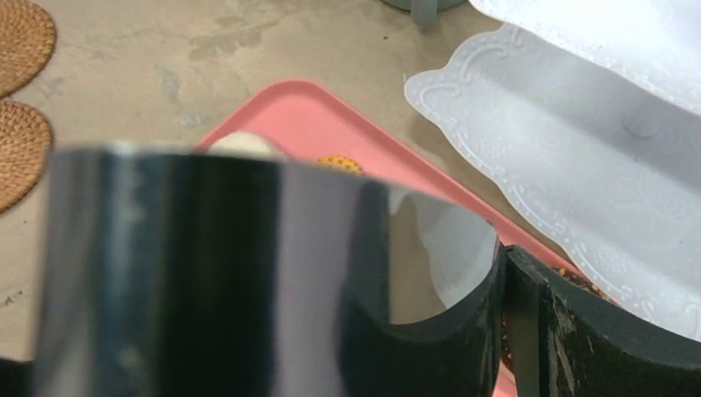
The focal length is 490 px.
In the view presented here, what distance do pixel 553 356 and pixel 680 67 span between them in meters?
0.166

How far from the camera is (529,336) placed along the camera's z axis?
10.7cm

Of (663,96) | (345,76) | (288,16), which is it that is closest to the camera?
(663,96)

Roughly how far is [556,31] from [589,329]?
0.167 m

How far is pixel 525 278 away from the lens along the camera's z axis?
0.112 meters

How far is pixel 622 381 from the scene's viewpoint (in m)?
0.060

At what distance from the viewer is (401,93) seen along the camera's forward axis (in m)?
0.361

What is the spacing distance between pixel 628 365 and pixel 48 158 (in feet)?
1.311

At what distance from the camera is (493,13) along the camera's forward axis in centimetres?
20.4

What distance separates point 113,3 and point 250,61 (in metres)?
0.142

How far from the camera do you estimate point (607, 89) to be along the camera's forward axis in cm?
33.5

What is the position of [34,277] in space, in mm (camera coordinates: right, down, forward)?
(-199, 50, 334)

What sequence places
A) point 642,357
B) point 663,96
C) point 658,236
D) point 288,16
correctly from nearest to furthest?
point 642,357 → point 663,96 → point 658,236 → point 288,16

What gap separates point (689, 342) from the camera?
0.071 metres

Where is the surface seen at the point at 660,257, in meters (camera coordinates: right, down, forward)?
(0.189, 0.036, 0.277)

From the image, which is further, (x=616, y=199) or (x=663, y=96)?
(x=616, y=199)

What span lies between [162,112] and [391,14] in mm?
192

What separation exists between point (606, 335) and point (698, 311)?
241 millimetres

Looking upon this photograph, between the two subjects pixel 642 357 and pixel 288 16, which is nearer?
pixel 642 357

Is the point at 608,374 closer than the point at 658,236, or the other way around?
the point at 608,374

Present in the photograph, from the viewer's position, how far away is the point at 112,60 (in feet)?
1.343

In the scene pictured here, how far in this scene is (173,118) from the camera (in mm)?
377

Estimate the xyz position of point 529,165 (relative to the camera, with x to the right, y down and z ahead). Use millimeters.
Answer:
(120, -22, 317)
